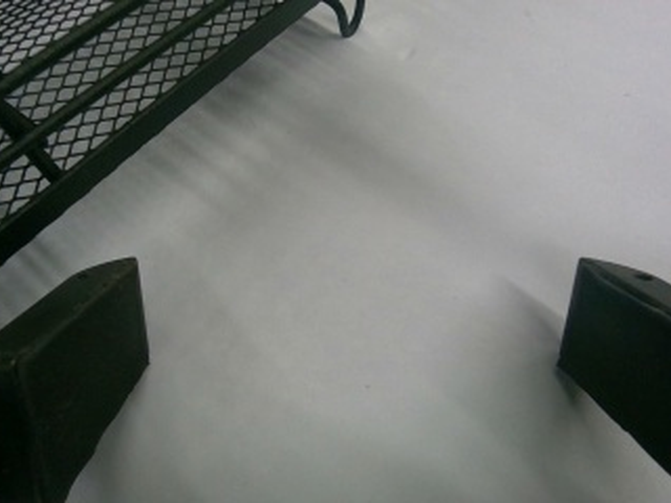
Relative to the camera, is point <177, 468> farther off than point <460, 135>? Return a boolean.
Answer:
false
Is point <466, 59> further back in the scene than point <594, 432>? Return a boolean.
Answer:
true
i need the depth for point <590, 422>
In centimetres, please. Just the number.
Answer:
9.7
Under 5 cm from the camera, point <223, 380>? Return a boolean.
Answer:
false
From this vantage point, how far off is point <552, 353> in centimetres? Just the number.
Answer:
10.3
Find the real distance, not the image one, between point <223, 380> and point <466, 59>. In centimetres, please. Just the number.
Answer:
11.7
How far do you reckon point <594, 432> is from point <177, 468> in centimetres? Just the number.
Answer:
8.6
